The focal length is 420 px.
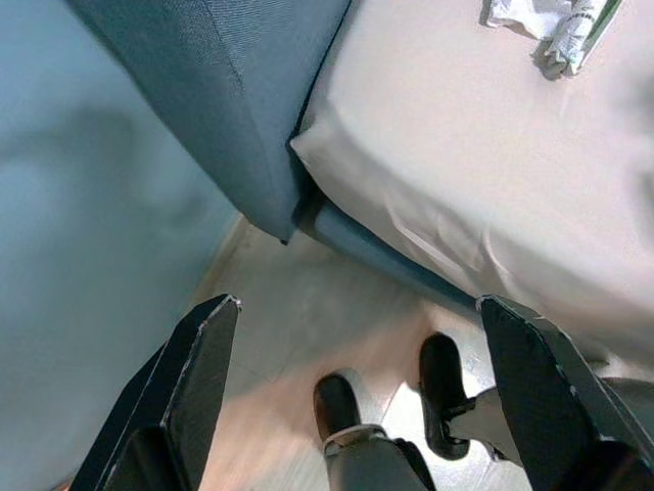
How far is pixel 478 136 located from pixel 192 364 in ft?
0.933

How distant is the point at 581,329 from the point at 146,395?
0.373 metres

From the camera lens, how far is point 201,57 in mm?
243

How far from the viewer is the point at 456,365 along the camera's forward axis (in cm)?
67.8

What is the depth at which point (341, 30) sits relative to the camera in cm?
35.2

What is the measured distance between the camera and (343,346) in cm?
71.1

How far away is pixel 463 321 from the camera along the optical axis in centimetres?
71.1

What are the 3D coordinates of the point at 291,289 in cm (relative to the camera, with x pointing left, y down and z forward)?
(6.9, 8.1, 73.0)

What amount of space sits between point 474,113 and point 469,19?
0.077 meters

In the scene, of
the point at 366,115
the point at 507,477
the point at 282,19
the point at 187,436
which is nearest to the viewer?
the point at 187,436

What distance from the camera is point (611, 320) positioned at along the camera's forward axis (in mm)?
318

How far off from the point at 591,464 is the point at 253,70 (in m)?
0.268

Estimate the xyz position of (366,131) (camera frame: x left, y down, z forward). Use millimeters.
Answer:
(-28, -91, 338)

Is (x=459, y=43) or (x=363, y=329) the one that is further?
(x=363, y=329)

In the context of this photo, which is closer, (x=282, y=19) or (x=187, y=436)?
(x=187, y=436)

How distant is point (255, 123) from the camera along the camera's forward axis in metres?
0.317

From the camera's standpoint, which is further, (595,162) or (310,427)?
(310,427)

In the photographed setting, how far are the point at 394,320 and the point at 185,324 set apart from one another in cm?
65.1

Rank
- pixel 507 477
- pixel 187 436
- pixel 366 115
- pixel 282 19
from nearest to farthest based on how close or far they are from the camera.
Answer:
pixel 187 436, pixel 282 19, pixel 366 115, pixel 507 477

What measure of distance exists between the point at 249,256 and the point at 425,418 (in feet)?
1.336

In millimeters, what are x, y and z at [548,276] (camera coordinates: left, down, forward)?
(-166, 25, 317)

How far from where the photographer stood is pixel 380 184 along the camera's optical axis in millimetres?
366

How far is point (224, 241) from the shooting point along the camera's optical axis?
65.1 cm
